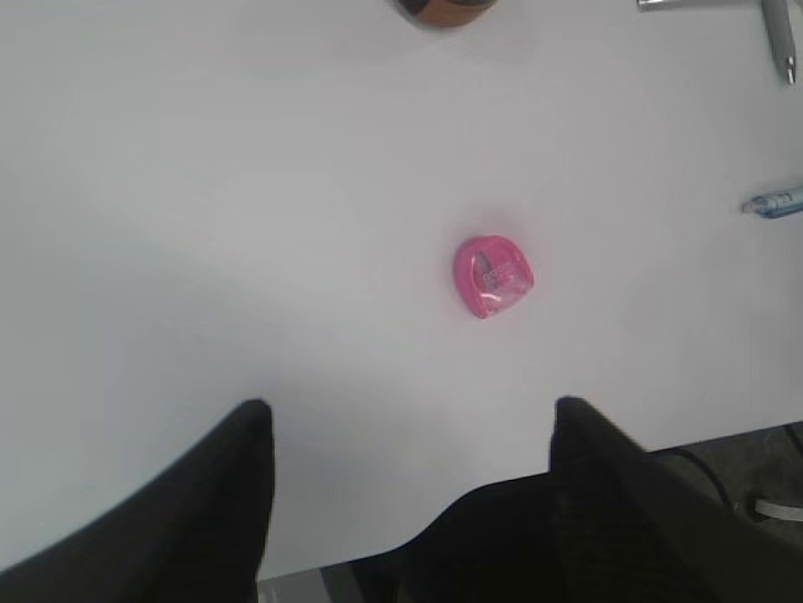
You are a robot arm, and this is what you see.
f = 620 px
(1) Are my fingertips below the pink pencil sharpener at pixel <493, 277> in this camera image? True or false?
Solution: True
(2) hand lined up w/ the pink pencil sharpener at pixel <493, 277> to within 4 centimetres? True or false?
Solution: False
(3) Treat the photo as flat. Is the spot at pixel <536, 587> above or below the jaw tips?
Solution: Below
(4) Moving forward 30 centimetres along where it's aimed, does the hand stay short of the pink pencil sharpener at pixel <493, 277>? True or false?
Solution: False
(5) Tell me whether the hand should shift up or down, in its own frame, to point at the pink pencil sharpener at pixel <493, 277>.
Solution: Down
